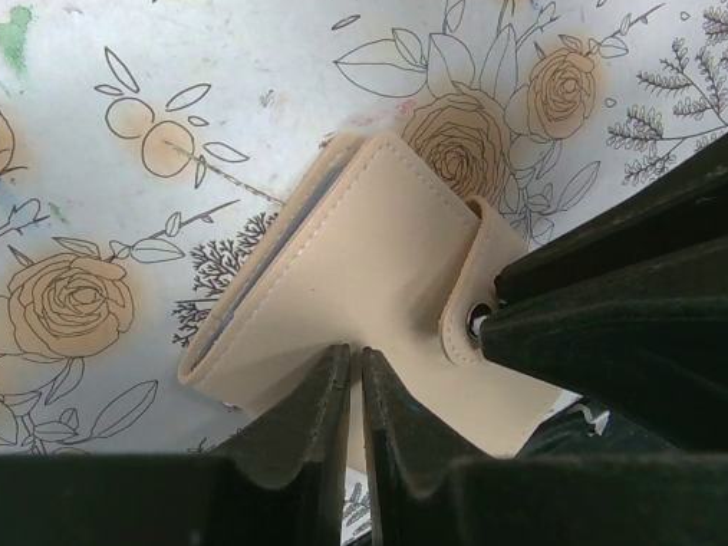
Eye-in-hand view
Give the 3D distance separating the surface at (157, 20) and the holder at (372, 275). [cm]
7.5 centimeters
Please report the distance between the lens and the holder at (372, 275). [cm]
14.5 centimeters
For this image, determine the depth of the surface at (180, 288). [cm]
13.9 centimeters
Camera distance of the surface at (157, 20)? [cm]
12.1 centimeters
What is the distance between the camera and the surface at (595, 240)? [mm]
118 millimeters
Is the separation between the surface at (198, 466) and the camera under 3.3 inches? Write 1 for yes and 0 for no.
1
